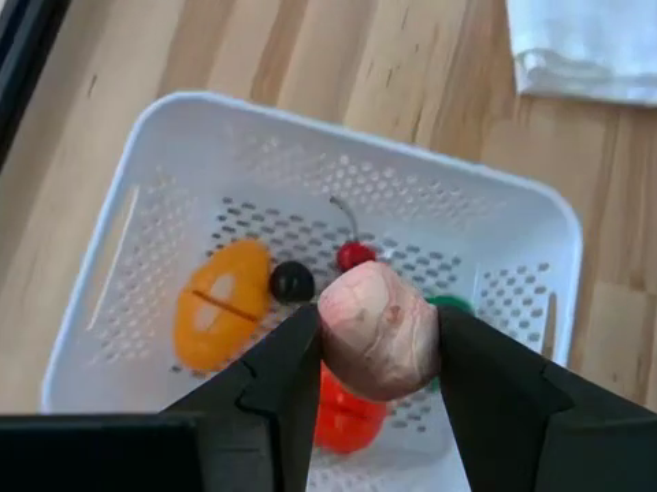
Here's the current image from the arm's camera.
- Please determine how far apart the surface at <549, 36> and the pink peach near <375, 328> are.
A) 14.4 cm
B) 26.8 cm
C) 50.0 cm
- B
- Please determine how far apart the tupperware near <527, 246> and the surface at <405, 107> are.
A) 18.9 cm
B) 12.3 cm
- B
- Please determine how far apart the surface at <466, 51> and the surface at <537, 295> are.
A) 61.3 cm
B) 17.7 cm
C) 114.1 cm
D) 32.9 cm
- B
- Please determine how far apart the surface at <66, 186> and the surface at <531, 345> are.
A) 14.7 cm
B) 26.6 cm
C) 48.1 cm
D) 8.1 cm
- B
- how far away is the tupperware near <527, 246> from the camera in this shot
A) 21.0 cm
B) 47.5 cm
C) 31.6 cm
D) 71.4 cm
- A
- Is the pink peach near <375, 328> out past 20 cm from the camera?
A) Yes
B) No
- B
